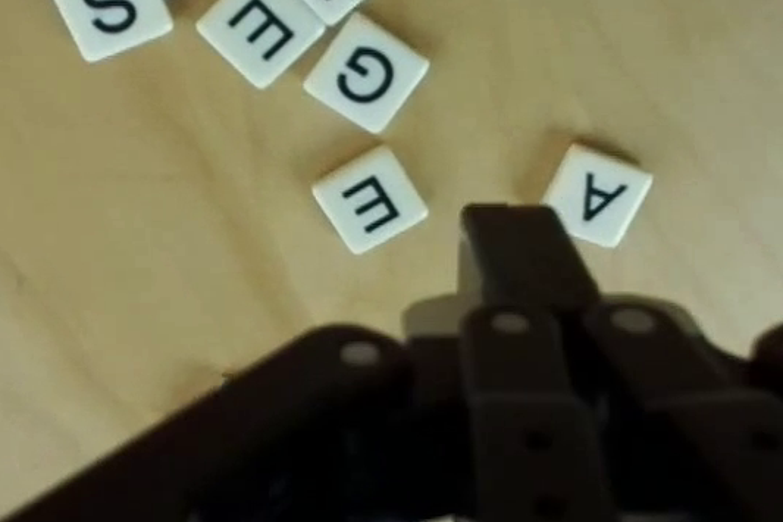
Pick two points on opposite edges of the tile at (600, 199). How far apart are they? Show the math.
True size ≈ 2.0 cm
Edge pixels: (554, 176), (635, 216)
Size in pixels = √((635 − 554)² + (216 − 176)²) = 90 px
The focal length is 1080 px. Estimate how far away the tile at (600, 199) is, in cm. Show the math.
Depth = focal length × true size / size in pixels = 1080 × 2.0 / 90 = 24.0 cm
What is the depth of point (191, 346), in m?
0.240
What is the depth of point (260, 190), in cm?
22.7
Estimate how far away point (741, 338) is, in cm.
24.5
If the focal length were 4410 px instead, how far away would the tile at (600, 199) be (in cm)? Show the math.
Depth = focal length × true size / size in pixels = 4410 × 2.0 / 90 = 98.0 cm
